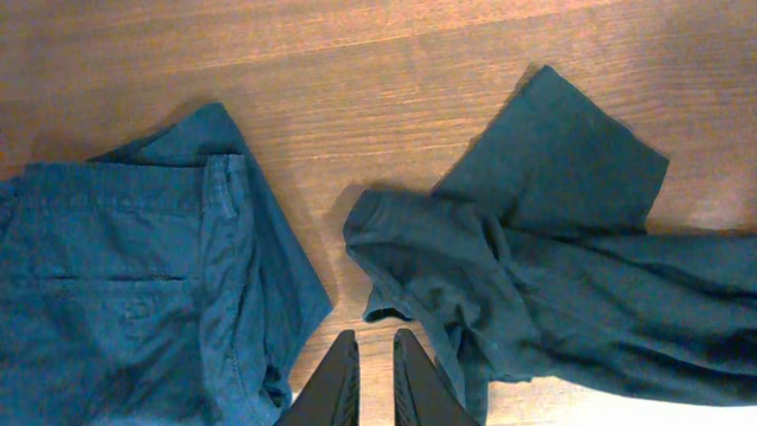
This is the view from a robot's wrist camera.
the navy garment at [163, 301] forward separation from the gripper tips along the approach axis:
19 centimetres
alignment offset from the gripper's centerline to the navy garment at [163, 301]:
left 18 centimetres, down 14 centimetres
